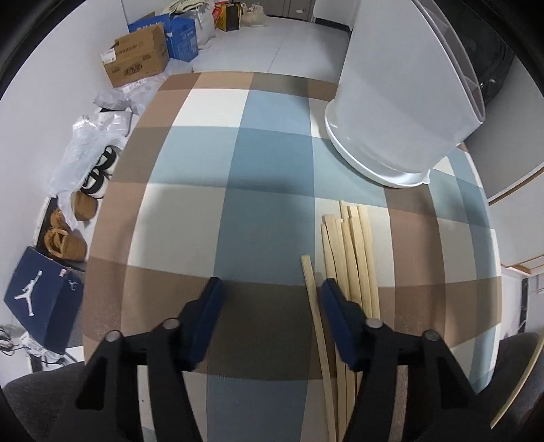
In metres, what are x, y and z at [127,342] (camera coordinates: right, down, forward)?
(-0.059, 0.045, 0.062)

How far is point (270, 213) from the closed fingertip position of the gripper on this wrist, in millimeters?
48

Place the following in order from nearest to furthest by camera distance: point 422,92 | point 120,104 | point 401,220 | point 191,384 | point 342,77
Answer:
point 422,92
point 191,384
point 342,77
point 401,220
point 120,104

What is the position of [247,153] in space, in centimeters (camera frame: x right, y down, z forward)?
(-1.9, -6.1, 15.4)

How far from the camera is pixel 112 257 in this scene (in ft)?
0.386

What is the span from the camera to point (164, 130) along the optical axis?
0.509 ft

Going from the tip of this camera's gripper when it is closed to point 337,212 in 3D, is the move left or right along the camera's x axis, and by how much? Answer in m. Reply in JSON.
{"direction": "right", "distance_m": 0.047}

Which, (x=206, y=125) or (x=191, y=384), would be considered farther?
(x=206, y=125)

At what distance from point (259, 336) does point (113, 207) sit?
5.63 inches

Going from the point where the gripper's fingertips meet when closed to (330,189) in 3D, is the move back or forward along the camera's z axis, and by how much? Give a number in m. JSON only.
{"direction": "forward", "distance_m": 0.020}

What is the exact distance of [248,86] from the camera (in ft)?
0.603

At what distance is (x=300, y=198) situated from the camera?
14.6cm

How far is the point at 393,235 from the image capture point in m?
0.144

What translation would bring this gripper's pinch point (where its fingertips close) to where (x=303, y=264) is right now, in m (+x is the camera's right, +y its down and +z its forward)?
(0.020, -0.014, 0.001)

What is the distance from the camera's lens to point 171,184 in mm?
140

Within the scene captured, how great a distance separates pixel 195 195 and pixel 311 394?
0.512 ft

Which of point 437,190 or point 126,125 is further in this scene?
point 126,125

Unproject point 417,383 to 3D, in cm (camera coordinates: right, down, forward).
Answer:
(5.3, 5.5, 4.7)

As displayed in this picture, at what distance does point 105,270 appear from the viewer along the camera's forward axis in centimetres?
11.4

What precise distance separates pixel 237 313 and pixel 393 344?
0.088 metres

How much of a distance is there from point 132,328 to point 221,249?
8.4cm

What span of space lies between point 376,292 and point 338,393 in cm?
7.6

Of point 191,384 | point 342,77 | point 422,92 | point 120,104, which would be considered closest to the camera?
point 422,92

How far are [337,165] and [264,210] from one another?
0.073 metres

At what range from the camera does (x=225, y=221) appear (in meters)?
0.135

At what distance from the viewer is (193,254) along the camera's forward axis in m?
0.126
